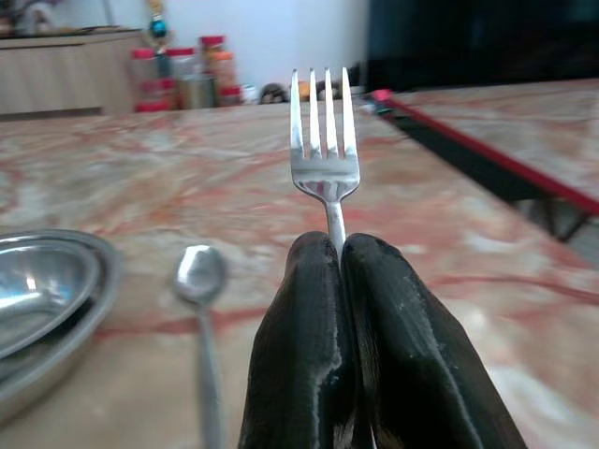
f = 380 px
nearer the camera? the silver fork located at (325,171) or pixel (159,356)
silver fork located at (325,171)

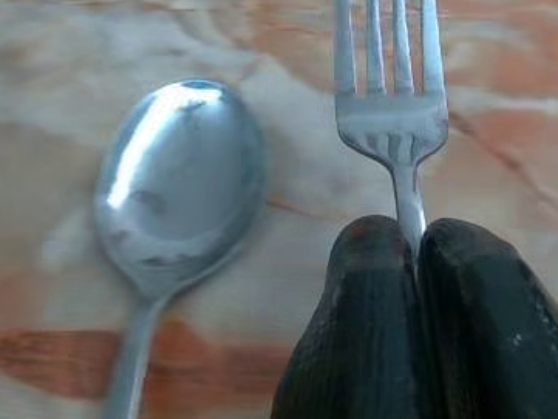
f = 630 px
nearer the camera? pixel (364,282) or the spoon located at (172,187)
pixel (364,282)

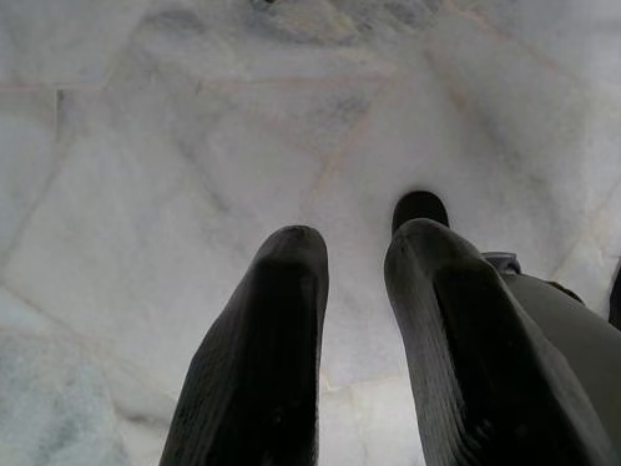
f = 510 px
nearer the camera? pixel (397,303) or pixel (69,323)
pixel (397,303)

